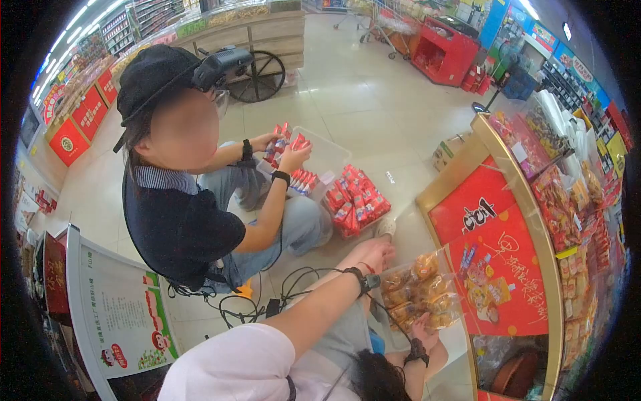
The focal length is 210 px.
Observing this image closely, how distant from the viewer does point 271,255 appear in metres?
0.603

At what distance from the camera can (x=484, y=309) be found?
73.8 cm

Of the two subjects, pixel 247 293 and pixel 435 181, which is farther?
pixel 435 181

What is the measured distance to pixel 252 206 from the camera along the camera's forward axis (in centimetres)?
110.5

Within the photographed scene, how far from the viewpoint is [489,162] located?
619 millimetres

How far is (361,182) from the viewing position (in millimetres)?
1078

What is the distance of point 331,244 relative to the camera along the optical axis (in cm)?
103.9

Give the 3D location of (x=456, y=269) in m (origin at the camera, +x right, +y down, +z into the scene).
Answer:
(0.750, 0.397, 0.959)

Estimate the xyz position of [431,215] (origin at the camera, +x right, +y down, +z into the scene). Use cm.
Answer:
(65.8, 9.4, 116.1)

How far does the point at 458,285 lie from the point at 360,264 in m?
0.869

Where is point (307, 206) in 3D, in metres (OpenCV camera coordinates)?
(-0.058, 0.017, 0.623)

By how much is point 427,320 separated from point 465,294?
569mm

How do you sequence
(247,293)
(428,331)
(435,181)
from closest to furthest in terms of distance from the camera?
1. (428,331)
2. (247,293)
3. (435,181)

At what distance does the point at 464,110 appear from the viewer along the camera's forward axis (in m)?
2.058

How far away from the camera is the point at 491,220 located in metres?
0.696

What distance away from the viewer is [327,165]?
97.5 centimetres

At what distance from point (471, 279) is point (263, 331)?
111.2cm

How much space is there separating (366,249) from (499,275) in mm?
707

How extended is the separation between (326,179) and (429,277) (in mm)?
629

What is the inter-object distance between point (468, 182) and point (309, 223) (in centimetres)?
77.2

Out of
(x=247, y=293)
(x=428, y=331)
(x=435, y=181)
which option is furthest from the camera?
(x=435, y=181)

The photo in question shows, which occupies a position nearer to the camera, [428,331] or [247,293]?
[428,331]
